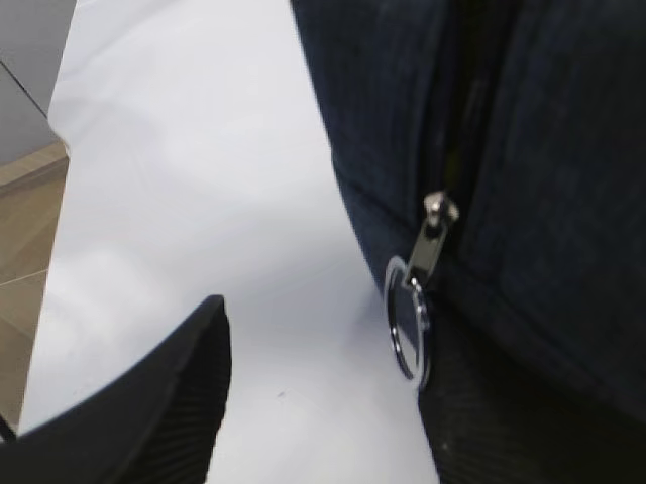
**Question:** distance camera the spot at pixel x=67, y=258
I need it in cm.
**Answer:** 26.3 centimeters

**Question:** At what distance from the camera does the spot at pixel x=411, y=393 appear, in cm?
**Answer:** 18.3 centimeters

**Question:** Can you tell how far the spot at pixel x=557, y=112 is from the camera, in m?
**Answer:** 0.061 meters

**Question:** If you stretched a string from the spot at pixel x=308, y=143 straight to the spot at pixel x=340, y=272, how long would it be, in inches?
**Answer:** 3.6 inches

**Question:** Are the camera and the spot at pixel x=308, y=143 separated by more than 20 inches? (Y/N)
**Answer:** N

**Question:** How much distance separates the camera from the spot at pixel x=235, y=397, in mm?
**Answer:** 193 millimeters

